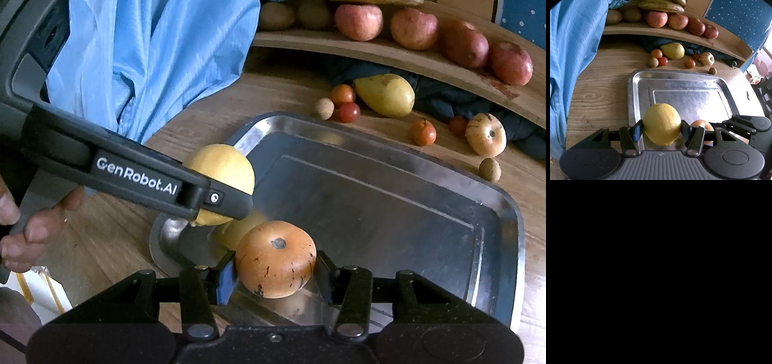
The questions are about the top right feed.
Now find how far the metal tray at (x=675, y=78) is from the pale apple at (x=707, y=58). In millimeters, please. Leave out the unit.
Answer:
150
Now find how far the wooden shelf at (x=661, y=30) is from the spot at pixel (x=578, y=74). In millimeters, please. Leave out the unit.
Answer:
248
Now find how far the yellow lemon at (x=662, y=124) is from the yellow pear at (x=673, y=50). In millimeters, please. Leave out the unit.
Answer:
217
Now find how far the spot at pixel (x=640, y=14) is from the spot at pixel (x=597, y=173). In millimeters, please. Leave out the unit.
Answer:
343
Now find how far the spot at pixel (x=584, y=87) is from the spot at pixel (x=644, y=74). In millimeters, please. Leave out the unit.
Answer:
139
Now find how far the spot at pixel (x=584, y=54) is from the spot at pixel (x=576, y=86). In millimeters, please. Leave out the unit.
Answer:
75
